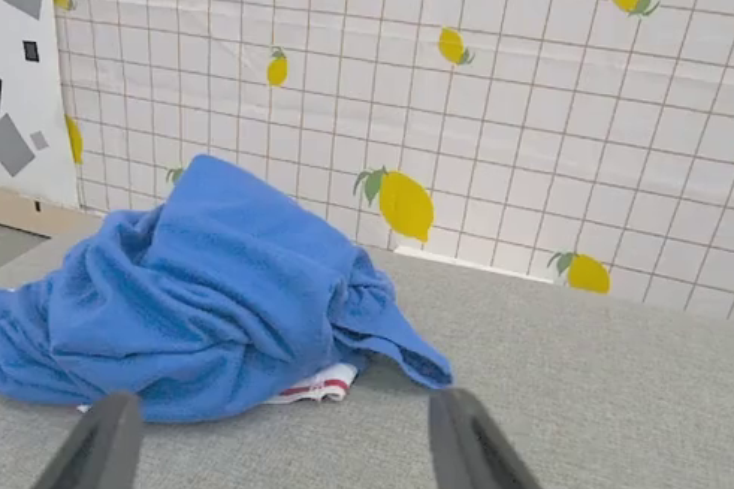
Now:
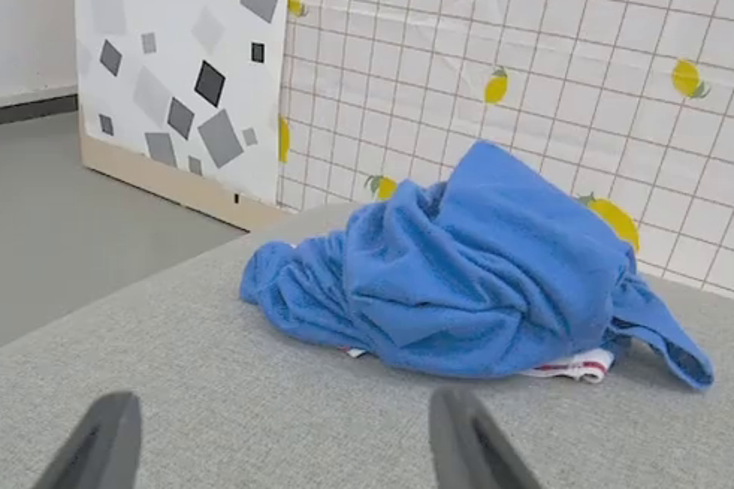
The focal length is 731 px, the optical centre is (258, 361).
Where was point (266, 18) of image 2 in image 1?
[34, 14]
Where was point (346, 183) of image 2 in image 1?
[147, 179]
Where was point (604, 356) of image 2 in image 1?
[346, 371]
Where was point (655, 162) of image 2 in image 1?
[436, 130]
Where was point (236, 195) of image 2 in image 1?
[37, 202]
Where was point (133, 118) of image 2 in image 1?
out of view
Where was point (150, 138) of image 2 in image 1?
out of view
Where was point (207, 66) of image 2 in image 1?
out of view
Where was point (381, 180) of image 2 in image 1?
[181, 173]
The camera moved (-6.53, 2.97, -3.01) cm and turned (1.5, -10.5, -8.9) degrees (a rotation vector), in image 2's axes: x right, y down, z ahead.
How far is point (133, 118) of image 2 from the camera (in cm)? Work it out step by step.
Same point in image 1: out of view, so can't triangulate
Depth by eye ~ 147.6 cm
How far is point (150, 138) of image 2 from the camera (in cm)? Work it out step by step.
Same point in image 1: out of view, so can't triangulate
Depth by eye ~ 146.8 cm
